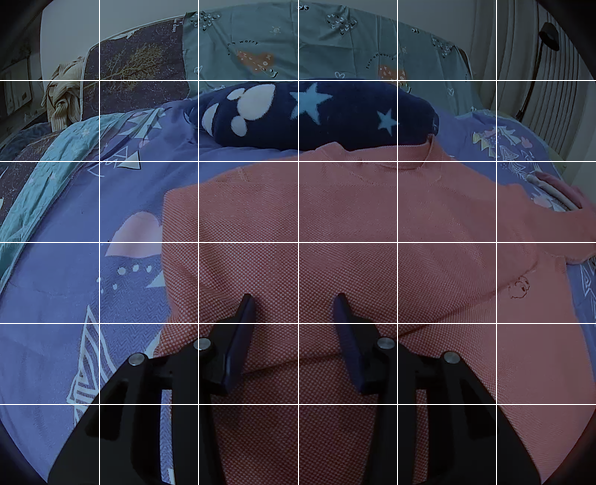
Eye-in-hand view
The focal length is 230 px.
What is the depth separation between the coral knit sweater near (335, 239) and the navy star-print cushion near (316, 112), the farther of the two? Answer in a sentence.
It's 3.5 inches deeper.
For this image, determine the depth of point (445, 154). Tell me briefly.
9.0 inches from the camera.
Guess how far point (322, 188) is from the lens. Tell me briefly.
Somewhere near 7.2 inches.
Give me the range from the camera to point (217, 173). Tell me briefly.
Roughly 8.6 inches from the viewpoint.
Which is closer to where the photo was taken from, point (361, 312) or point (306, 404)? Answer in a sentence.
Point (306, 404) sits closer.
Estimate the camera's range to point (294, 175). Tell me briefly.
About 7.6 inches.
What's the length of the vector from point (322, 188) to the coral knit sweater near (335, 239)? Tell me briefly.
~2.2 inches
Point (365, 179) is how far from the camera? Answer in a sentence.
It's 7.7 inches away.
